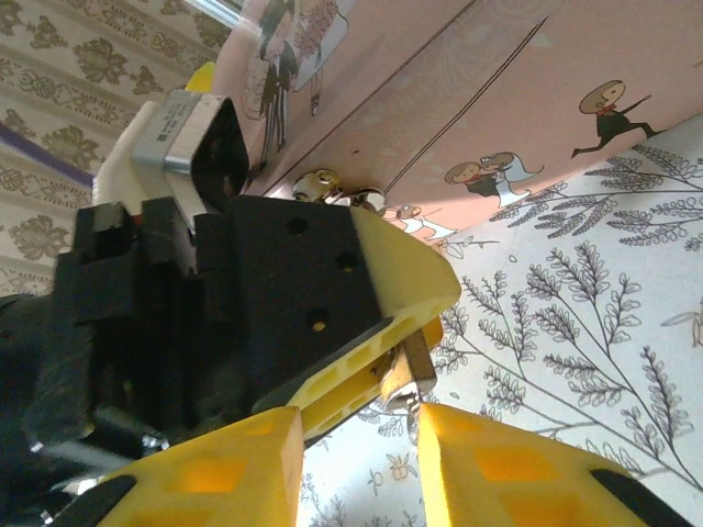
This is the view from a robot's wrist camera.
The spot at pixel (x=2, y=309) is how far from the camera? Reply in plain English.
The spot at pixel (x=2, y=309) sits about 11.7 cm away.
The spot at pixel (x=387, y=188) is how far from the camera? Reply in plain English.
The camera is 15.9 cm from the spot at pixel (x=387, y=188).
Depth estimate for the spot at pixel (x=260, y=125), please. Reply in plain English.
Roughly 19.3 cm from the viewpoint.
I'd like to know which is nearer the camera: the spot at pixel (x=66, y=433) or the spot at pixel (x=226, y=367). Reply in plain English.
The spot at pixel (x=66, y=433) sits closer.
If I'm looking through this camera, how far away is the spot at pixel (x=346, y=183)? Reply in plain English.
I'd estimate 15.4 cm.
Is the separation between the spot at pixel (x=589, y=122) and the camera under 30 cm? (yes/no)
Yes
